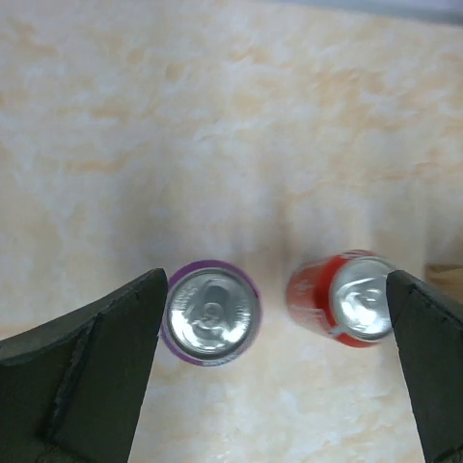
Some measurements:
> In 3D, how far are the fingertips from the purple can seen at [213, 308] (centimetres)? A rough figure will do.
9 centimetres.
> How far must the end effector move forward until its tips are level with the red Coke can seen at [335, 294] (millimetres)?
42 millimetres.
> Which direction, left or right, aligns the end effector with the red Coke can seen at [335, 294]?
Right.
